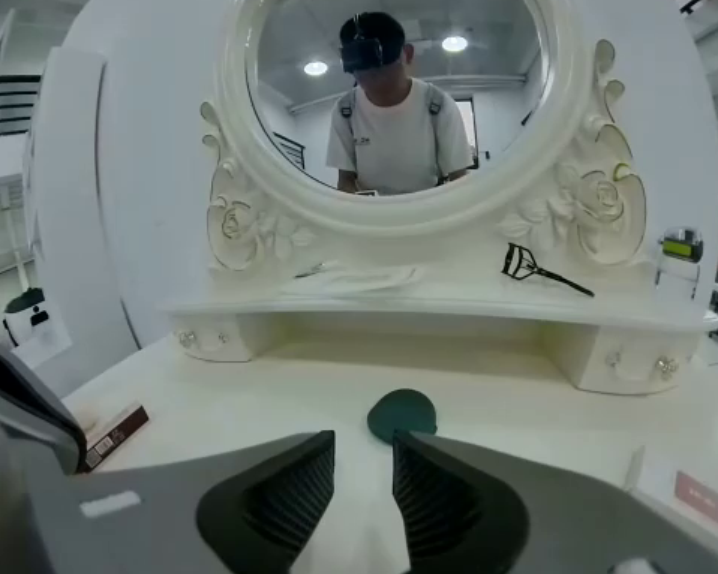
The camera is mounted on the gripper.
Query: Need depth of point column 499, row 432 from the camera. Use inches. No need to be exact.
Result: approximately 5 in
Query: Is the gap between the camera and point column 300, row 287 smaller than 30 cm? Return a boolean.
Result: true
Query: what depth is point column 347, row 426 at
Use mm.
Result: approximately 165 mm
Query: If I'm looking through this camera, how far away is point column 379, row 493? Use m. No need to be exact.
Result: approximately 0.11 m
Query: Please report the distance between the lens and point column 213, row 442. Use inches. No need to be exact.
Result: approximately 6 in
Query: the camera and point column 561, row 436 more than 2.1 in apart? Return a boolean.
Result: true
